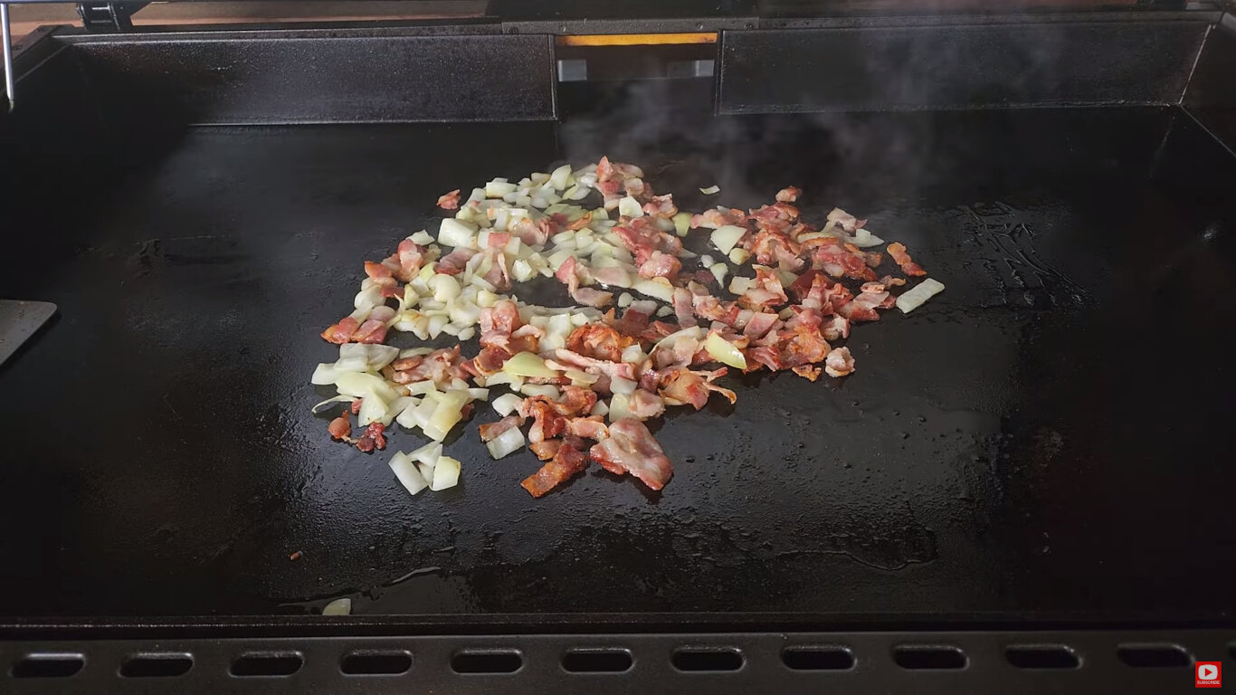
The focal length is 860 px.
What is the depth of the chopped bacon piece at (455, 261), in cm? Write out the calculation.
Edge pixels: (436, 273), (472, 249)
True size ≈ 2.5 cm
Size in pixels = √((472 − 436)² + (273 − 249)²) = 43 px
Depth = focal length × true size ÷ size in pixels = 860 × 2.5 ÷ 43 = 50.0 cm
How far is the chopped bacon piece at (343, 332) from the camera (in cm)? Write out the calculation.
Edge pixels: (325, 341), (359, 321)
True size ≈ 2.0 cm
Size in pixels = √((359 − 325)² + (341 − 321)²) = 39 px
Depth = focal length × true size ÷ size in pixels = 860 × 2.0 ÷ 39 = 44.1 cm
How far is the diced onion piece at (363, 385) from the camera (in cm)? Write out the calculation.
Edge pixels: (335, 384), (398, 393)
True size ≈ 3.1 cm
Size in pixels = √((398 − 335)² + (393 − 384)²) = 64 px
Depth = focal length × true size ÷ size in pixels = 860 × 3.1 ÷ 64 = 41.7 cm
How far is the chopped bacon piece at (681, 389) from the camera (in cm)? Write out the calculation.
Edge pixels: (663, 382), (709, 393)
True size ≈ 2.3 cm
Size in pixels = √((709 − 663)² + (393 − 382)²) = 47 px
Depth = focal length × true size ÷ size in pixels = 860 × 2.3 ÷ 47 = 42.1 cm
